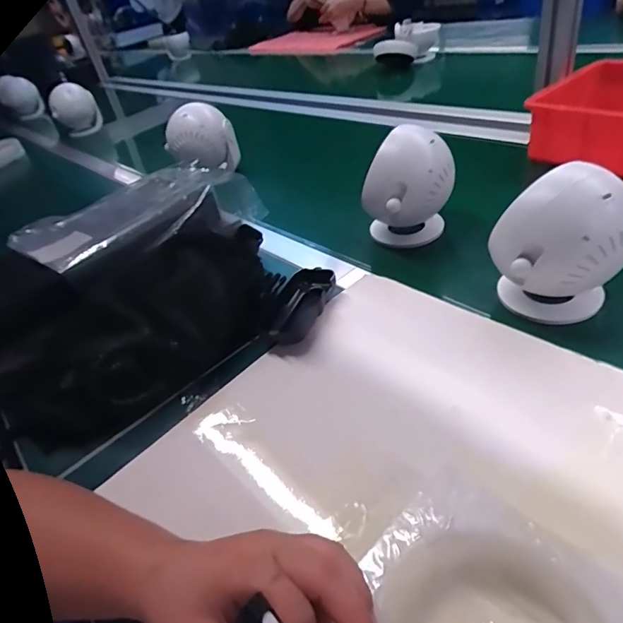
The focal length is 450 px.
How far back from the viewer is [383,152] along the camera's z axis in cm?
49.8

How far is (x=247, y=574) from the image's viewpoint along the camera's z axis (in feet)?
0.723

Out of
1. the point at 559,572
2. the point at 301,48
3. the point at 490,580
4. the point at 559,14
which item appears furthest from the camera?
the point at 301,48

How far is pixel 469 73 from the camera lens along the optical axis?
50.84 inches

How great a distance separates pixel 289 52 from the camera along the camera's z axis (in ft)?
5.545

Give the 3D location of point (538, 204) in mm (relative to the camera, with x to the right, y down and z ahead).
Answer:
(183, -86, 367)

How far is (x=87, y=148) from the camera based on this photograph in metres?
1.328

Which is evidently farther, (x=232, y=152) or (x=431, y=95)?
(x=431, y=95)

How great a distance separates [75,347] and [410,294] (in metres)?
0.332

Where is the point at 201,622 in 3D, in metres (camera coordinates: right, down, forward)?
(-0.053, 0.149, 0.217)

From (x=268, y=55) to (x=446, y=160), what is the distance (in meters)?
1.610

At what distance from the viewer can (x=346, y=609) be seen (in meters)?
0.216

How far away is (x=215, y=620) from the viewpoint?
21.6cm

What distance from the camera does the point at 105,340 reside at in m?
0.432

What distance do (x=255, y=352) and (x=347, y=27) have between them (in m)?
1.602

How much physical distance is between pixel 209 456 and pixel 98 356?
14.9cm

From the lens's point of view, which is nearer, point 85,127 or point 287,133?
point 287,133

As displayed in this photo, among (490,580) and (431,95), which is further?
(431,95)

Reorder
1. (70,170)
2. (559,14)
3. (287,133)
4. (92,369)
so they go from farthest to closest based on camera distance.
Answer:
(70,170) → (287,133) → (559,14) → (92,369)

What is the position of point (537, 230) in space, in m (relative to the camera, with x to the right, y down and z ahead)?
(0.183, -0.065, 0.368)

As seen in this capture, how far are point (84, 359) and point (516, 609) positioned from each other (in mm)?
395

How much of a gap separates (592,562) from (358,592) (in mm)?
124

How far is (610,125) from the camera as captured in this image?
1.831ft
